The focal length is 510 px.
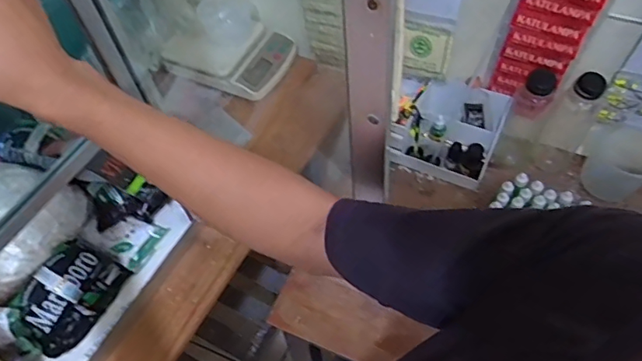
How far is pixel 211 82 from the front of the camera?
0.896 m

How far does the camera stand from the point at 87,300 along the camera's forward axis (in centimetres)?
63.9

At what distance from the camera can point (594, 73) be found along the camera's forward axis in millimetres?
744

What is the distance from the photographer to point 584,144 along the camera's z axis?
872 millimetres

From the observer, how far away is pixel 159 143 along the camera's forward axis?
1.186ft

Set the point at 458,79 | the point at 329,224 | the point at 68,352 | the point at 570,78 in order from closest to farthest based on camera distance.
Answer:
the point at 329,224 < the point at 68,352 < the point at 570,78 < the point at 458,79

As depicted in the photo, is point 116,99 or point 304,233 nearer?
point 116,99

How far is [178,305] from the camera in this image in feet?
2.290

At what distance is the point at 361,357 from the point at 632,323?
527 mm

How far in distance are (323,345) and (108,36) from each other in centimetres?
51.1

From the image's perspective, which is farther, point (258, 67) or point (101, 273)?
point (258, 67)

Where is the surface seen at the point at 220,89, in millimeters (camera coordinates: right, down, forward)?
(-178, -160, 900)

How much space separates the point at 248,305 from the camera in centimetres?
114.5

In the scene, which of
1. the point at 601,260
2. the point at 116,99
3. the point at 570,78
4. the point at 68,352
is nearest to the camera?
the point at 601,260

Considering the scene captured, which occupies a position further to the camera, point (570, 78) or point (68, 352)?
point (570, 78)

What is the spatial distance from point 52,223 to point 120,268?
100 millimetres

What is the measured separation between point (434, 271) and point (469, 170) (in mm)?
540

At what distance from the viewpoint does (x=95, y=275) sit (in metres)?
0.629

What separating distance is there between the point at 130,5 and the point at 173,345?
0.557 m

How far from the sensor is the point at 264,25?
93.6 centimetres

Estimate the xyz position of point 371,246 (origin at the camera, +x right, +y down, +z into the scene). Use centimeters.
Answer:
(3.7, 4.8, 37.0)

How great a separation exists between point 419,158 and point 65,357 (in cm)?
61.4

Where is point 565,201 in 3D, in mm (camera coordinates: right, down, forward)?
(383, 32, 795)
